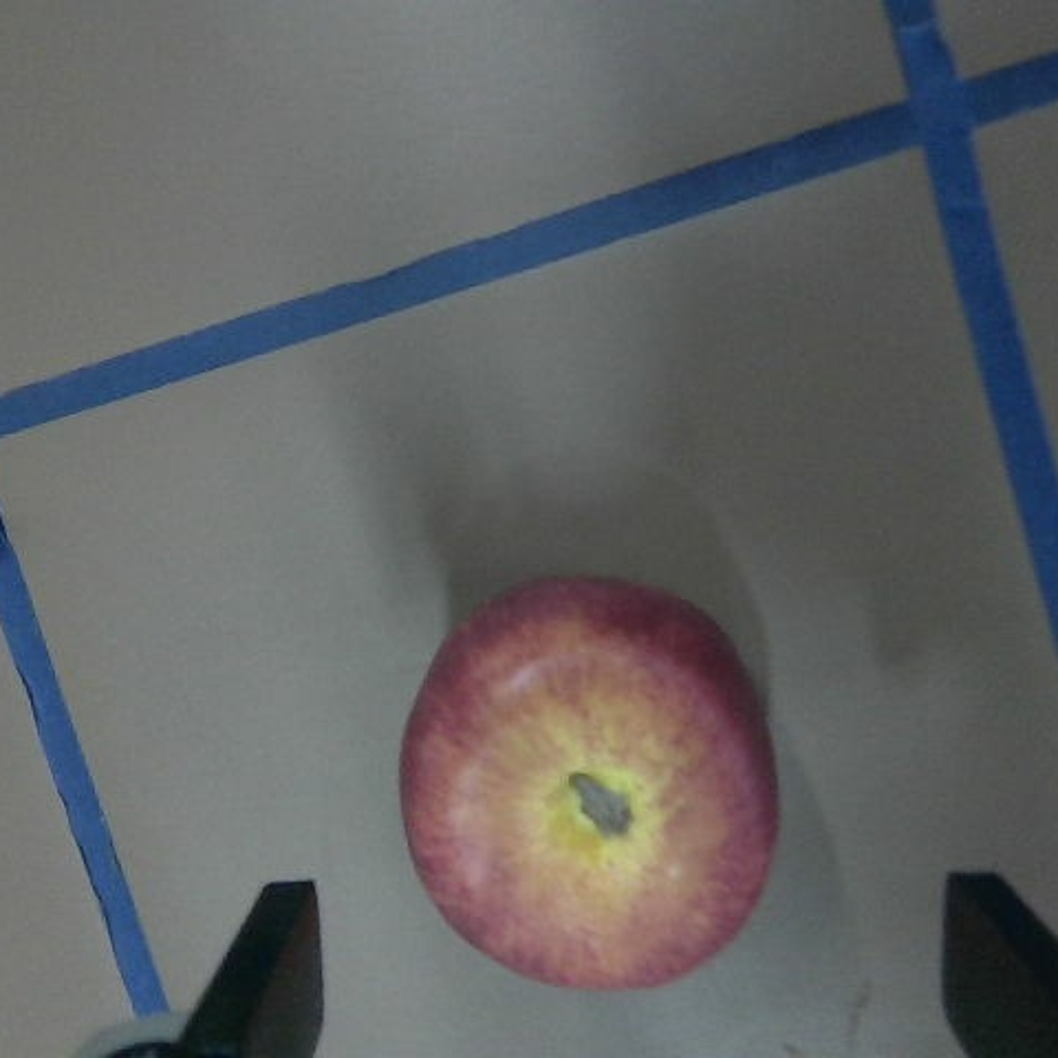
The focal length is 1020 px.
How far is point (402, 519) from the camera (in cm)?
21.8
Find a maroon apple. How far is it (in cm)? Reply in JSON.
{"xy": [591, 805], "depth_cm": 18.7}
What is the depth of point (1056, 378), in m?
0.198
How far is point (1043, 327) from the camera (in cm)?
19.7
